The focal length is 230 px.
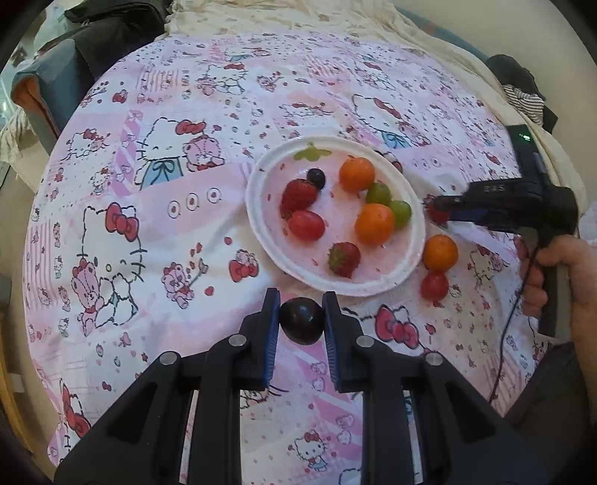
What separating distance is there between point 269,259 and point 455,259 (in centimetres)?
19.7

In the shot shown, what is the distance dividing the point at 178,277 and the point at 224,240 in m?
0.056

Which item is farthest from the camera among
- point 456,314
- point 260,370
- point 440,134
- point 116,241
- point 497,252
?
point 440,134

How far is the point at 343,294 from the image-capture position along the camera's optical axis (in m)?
0.185

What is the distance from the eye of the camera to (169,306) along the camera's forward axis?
16.8 cm

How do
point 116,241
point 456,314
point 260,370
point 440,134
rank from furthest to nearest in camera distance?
point 440,134, point 456,314, point 116,241, point 260,370

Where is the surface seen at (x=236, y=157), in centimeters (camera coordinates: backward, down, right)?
(-23.6, -9.1, -7.0)

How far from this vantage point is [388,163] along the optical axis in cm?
26.9

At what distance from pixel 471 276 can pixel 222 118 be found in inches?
15.27

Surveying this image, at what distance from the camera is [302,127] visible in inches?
10.83

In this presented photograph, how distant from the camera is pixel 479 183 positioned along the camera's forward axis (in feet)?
0.541

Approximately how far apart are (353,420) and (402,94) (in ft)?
1.771

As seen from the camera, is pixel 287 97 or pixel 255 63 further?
pixel 255 63

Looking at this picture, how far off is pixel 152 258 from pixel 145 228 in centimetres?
3.0

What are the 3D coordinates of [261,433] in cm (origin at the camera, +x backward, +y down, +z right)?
(-13.5, 15.7, -3.2)

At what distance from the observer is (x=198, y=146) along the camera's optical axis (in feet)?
0.762

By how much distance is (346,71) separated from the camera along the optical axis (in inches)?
14.95

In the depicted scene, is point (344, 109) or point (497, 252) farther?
point (344, 109)

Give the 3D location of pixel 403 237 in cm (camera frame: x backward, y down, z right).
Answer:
(-24.0, -0.3, 11.5)

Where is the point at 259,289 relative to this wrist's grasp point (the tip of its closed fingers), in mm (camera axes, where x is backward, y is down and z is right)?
(-55, 6, -34)

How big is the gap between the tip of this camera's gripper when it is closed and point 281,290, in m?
0.069

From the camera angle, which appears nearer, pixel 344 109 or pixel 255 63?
pixel 344 109

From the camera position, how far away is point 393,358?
66 mm

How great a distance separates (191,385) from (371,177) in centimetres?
24.9

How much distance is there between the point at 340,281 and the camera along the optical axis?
0.202 meters

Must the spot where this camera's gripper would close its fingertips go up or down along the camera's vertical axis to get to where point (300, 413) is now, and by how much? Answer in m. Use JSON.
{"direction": "down", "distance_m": 0.107}

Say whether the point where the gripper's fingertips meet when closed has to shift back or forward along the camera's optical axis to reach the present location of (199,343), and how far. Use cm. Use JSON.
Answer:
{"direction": "forward", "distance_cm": 2.3}
